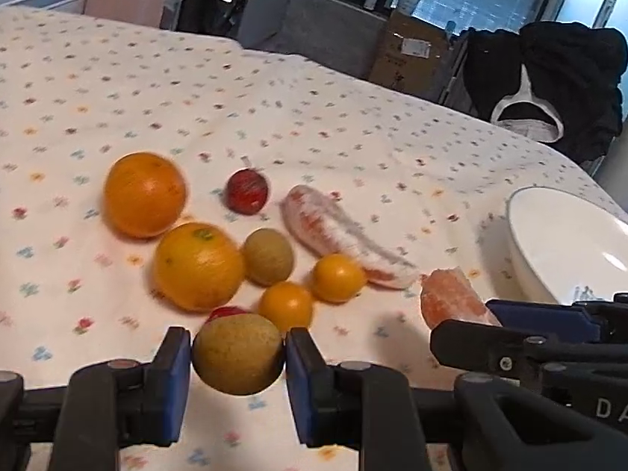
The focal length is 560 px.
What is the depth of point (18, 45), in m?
0.410
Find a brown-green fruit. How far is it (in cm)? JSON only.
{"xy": [236, 351], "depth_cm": 14.6}
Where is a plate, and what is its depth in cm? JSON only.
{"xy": [572, 251], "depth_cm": 36.7}
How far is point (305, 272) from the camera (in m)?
0.289
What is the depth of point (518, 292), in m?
0.325
